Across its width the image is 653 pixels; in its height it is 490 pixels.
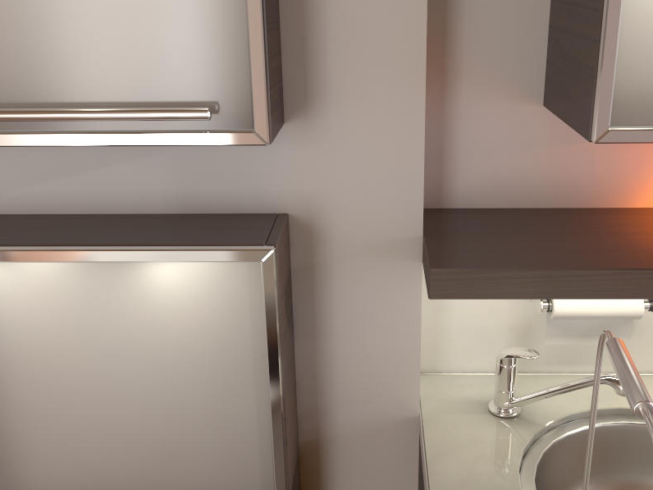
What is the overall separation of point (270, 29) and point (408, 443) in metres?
0.79

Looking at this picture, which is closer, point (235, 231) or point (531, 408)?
point (235, 231)

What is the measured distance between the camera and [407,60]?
1.12 metres

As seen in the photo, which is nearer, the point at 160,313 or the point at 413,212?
the point at 160,313

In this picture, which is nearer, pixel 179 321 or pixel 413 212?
pixel 179 321

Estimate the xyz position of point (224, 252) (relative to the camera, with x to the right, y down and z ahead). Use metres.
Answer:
(-0.15, 0.01, 1.07)

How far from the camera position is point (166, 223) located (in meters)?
1.18

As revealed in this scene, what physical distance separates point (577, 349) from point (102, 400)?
35.3 inches

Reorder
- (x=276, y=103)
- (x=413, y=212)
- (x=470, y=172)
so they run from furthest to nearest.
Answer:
(x=470, y=172)
(x=413, y=212)
(x=276, y=103)

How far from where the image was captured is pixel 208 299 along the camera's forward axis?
3.64 feet

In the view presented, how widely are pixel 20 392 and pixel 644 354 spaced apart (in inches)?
45.2

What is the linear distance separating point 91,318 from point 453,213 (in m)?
0.64

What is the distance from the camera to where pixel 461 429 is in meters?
1.30

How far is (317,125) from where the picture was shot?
3.82ft

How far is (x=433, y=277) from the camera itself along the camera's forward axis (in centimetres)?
108

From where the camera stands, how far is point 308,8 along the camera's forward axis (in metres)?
1.10

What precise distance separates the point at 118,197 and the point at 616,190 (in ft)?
2.91

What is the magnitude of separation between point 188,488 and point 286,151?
0.58 meters

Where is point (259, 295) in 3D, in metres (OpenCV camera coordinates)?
(-0.10, 0.07, 1.10)

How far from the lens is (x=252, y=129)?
1.01m

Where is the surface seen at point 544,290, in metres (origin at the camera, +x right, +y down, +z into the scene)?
(0.33, 0.07, 1.08)

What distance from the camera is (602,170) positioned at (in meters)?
1.31

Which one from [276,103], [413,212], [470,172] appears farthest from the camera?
[470,172]
